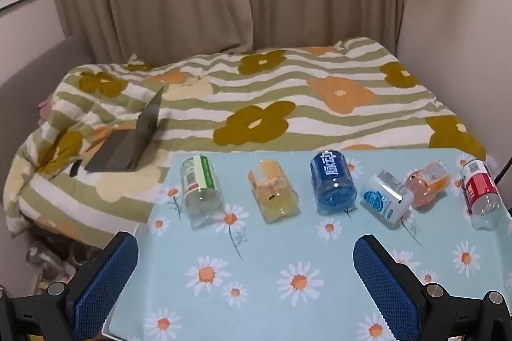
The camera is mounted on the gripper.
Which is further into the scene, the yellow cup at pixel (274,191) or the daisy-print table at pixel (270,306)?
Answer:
My answer is the yellow cup.
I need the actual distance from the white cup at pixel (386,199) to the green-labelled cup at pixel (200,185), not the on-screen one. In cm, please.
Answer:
roughly 28.9 centimetres
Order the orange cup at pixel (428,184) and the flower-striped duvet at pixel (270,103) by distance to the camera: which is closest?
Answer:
The orange cup, I think.
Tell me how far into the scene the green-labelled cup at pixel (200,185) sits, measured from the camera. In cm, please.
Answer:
39.4 centimetres from the camera.
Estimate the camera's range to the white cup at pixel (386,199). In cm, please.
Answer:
Roughly 34.4 centimetres from the viewpoint.
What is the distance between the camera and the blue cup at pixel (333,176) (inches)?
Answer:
I'd say 14.8 inches.
